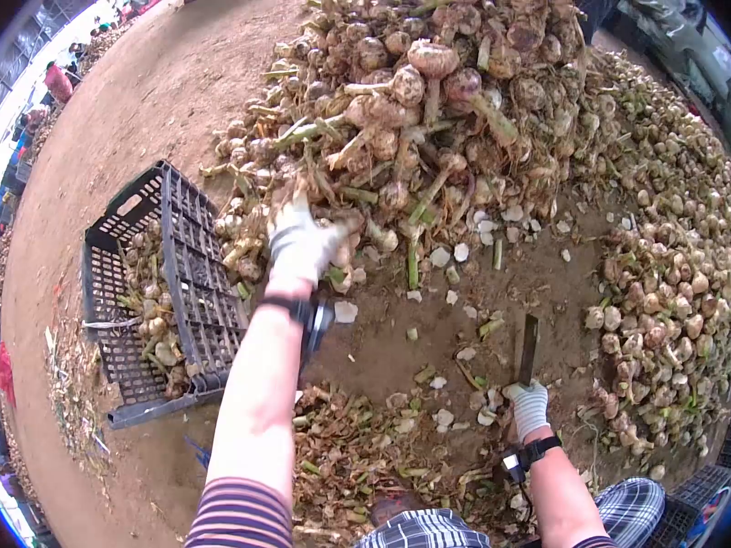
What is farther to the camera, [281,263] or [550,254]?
[550,254]

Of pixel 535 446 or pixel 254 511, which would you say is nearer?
pixel 254 511

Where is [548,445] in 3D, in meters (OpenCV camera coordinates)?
(0.284, 0.264, 0.309)

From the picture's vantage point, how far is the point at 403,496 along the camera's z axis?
1.365 feet

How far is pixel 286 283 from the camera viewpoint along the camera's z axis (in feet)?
1.064

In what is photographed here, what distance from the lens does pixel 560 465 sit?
0.261m

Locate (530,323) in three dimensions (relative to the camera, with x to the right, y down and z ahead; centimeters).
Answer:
(29.1, 8.7, 43.2)

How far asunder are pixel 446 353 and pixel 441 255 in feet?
0.590

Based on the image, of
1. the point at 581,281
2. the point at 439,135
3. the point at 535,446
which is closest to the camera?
the point at 535,446

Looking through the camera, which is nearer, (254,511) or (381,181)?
(254,511)

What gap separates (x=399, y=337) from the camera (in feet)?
1.653

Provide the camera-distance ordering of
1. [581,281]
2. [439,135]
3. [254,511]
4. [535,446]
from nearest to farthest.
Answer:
[254,511]
[535,446]
[439,135]
[581,281]

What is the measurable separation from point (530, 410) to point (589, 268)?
0.351 metres

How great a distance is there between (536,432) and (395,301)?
0.348 metres

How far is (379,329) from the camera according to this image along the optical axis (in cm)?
51.3

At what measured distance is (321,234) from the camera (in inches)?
14.14

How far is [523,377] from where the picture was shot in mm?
434

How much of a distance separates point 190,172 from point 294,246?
0.566m

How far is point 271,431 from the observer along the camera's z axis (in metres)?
0.240

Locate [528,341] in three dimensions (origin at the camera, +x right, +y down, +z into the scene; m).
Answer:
(0.289, 0.118, 0.432)

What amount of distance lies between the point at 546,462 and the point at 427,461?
238mm

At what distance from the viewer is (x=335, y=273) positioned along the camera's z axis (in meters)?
0.487

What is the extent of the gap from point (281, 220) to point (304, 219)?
43 mm
